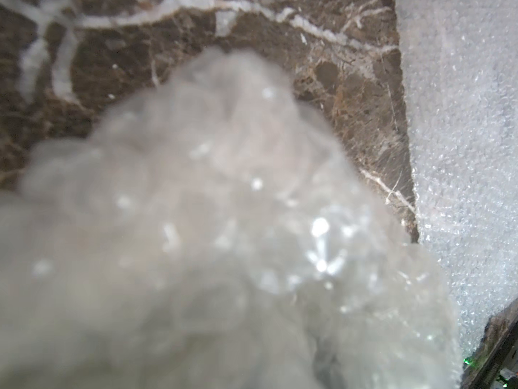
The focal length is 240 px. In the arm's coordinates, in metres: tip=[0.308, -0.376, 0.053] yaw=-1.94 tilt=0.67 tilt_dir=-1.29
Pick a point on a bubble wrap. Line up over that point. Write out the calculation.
Bubble wrap: pixel (474, 32)
Where the gripper would land: (253, 296)
Gap right in the image ≈ 0.200 m
Gap up in the image ≈ 0.174 m
Image right, in the arm's axes = (cos(yaw), sin(yaw)) = (cos(-1.94), sin(-1.94)) = (-0.361, -0.933)
Image up, in the arm's axes = (-sin(yaw), cos(yaw)) = (0.933, -0.361)
Move = gap right · image right + gap up · image up = 0.200 · (-0.361, -0.933) + 0.174 · (0.933, -0.361) = (0.090, -0.249) m
Goal = tip + move = (0.308, -0.376) + (0.090, -0.249) = (0.398, -0.625) m
Distance to move = √(0.090² + (-0.249)²) = 0.265 m
Lined up before the move (within 0.02 m)? 0.265 ≥ 0.02, so no
